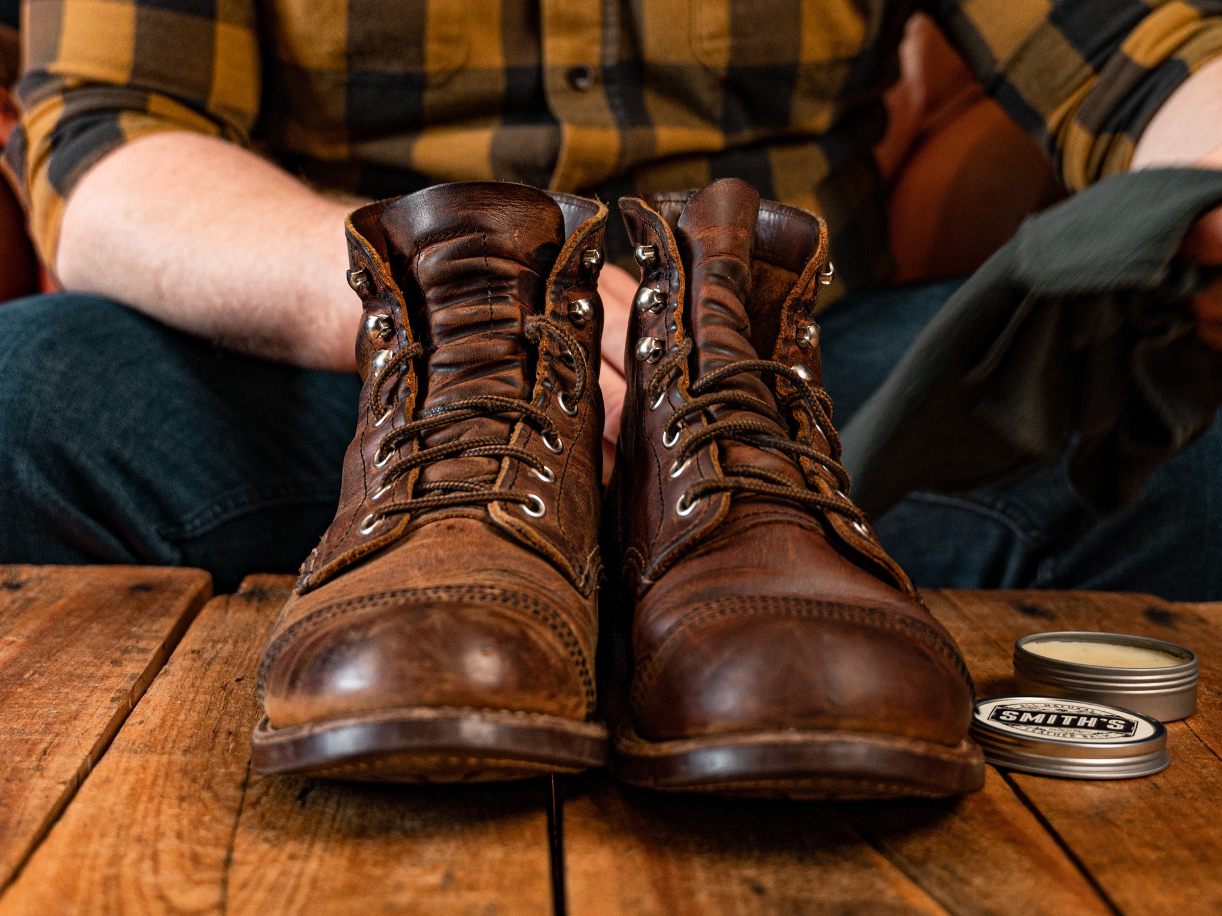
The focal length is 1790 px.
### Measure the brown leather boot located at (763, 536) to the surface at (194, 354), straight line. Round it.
18 in.

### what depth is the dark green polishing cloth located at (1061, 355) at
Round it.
30 in.

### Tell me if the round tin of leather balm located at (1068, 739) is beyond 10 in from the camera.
Yes.

